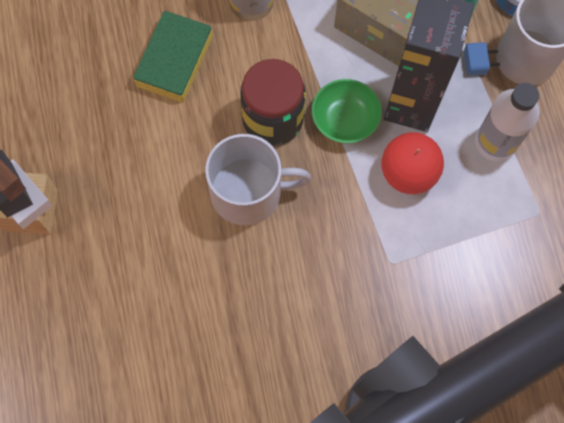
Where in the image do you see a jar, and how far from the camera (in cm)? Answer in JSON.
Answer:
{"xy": [272, 101], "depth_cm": 106.6}

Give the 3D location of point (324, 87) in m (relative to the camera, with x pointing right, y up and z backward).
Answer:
(0.055, 0.160, -1.153)

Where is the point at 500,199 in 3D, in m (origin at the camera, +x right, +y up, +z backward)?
(0.278, 0.015, -1.136)

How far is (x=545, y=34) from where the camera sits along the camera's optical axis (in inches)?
47.17

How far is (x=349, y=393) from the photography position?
1031 millimetres

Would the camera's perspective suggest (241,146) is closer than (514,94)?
No

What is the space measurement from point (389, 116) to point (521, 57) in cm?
18.0

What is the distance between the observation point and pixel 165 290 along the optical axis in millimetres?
1097

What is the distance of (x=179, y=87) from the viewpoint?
3.772ft

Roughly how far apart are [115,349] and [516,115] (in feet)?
1.807

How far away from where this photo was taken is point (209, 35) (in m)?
1.181

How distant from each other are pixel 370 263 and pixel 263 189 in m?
0.164

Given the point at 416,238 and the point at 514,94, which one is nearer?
the point at 514,94

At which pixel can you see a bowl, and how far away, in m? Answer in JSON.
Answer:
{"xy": [346, 110], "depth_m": 1.167}

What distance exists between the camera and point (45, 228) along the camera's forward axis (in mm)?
1092

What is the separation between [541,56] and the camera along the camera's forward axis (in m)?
1.109

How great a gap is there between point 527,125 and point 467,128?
12.3 centimetres

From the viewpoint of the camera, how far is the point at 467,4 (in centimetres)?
98.3

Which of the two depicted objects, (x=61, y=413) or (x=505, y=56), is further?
(x=505, y=56)
